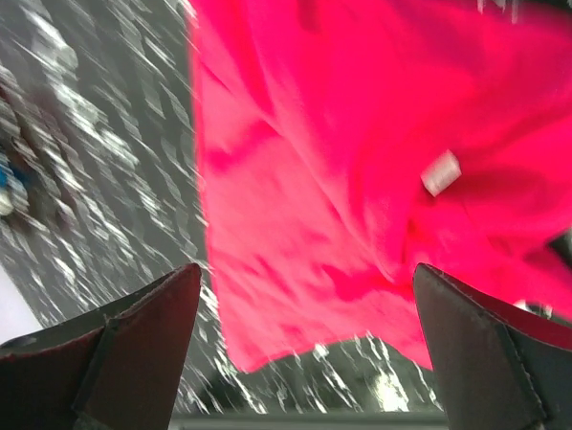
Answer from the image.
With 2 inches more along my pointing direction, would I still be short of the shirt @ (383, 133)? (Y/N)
Y

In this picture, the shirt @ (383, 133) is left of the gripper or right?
right

